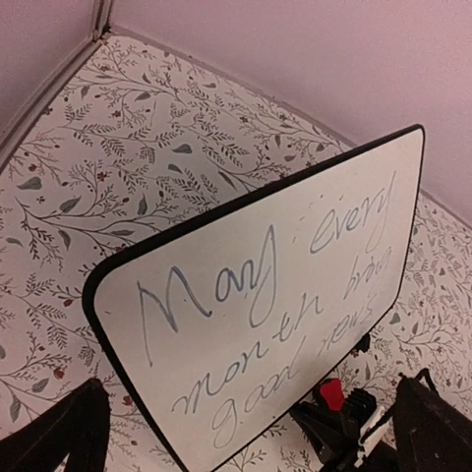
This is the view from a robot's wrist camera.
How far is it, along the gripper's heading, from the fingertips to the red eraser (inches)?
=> 8.6 inches
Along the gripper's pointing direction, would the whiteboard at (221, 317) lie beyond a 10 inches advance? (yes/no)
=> No
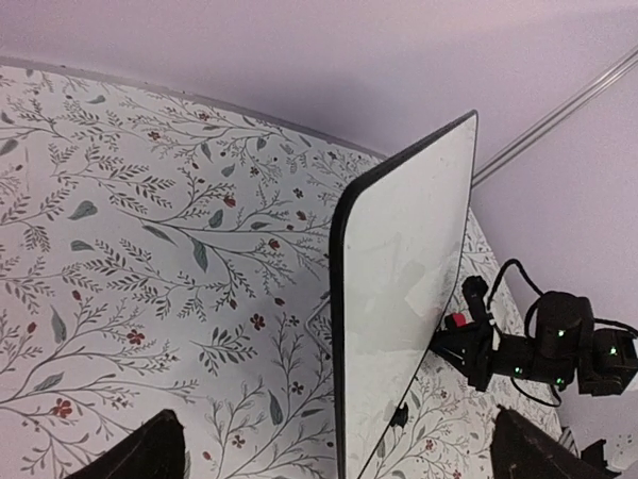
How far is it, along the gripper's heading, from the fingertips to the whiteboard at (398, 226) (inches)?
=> 5.5 inches
